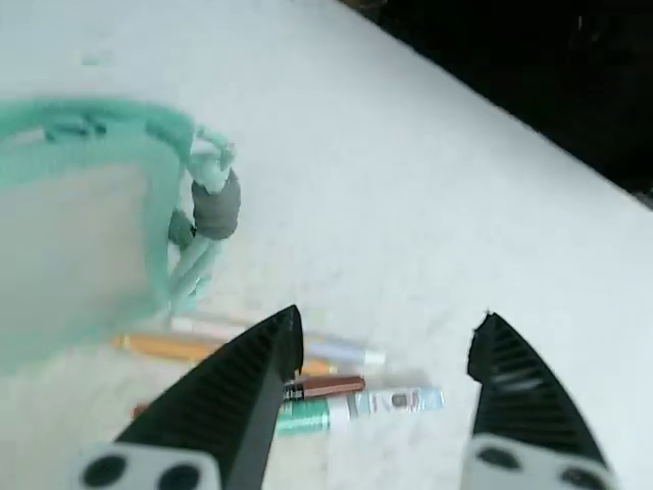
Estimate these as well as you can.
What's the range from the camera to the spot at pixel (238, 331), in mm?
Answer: 307 mm
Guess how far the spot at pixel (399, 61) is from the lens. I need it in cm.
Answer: 42.9 cm
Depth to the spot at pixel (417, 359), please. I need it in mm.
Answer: 326 mm
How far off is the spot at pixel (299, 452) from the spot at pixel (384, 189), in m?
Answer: 0.204 m
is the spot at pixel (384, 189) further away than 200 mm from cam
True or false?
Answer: true
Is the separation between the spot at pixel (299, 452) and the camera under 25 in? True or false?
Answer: true
